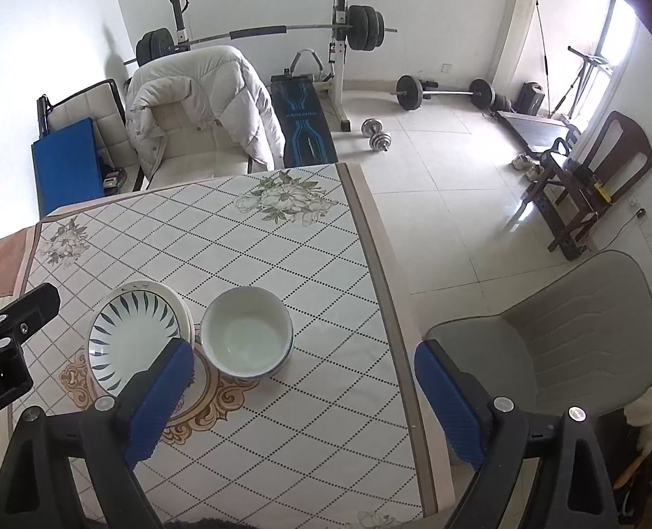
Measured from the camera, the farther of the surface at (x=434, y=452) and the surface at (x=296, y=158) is the surface at (x=296, y=158).
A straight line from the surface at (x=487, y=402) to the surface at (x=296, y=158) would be 151.7 cm long.
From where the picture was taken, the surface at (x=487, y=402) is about 7.6 cm away.
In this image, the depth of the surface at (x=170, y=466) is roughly 31.0 cm.
